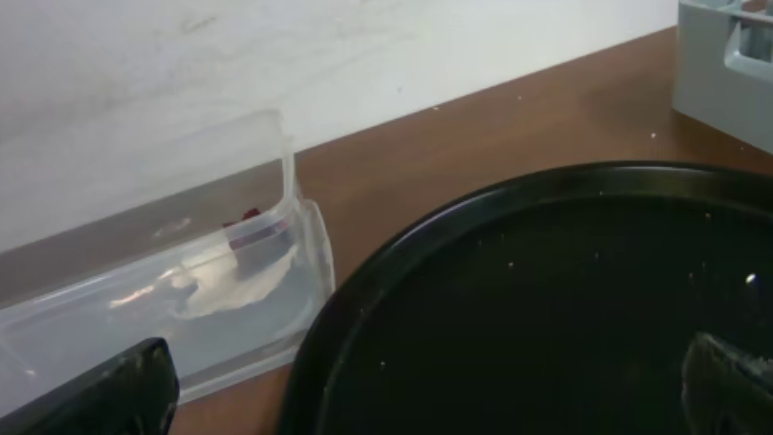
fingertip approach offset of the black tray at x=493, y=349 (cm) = 16.2
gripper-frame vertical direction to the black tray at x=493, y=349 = down
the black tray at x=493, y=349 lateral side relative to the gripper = right
